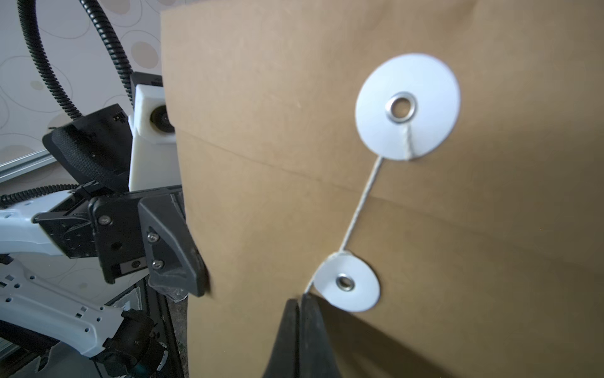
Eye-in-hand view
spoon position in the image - not visible
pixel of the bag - (261, 163)
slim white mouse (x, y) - not in frame
